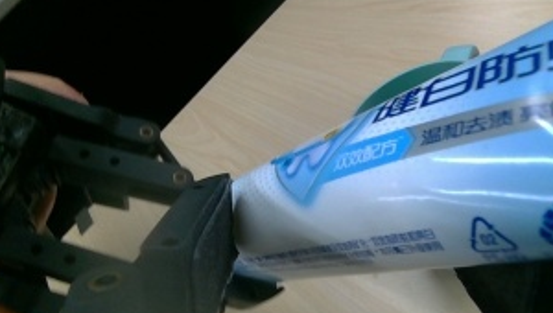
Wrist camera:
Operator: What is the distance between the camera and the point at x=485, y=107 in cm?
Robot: Roughly 6.1 cm.
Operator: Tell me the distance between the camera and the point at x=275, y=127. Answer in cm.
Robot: Roughly 42.8 cm.
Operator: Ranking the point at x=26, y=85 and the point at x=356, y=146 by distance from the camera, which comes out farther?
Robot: The point at x=26, y=85.
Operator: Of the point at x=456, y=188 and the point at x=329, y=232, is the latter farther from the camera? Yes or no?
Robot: Yes.
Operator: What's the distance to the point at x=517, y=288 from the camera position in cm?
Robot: Roughly 7.2 cm.
